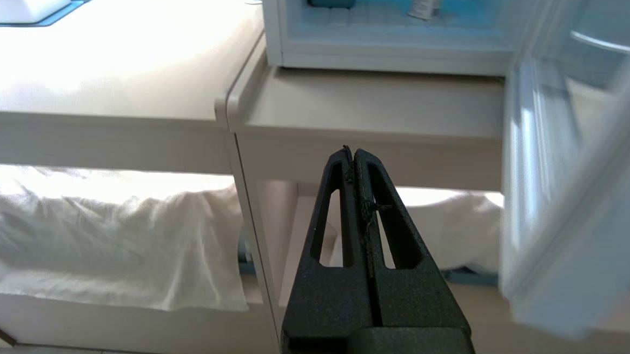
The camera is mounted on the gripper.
excess range of the spot at (476, 205) relative to the spot at (146, 132)	21.1 cm
camera-to-spot at (531, 133) distance	31.1 cm
sensor-to-spot at (89, 17) distance	73.0 cm
